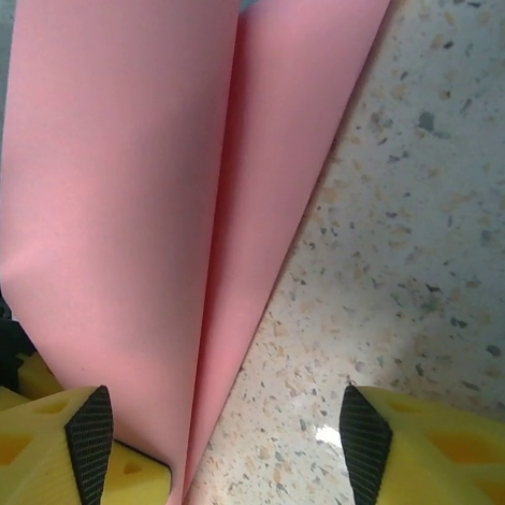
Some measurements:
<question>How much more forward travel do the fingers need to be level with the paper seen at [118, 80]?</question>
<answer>approximately 4.2 centimeters</answer>
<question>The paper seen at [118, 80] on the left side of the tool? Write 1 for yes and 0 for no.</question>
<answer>1</answer>
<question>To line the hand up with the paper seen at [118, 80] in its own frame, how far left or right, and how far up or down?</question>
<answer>2.6 centimeters left and 6.4 centimeters up</answer>
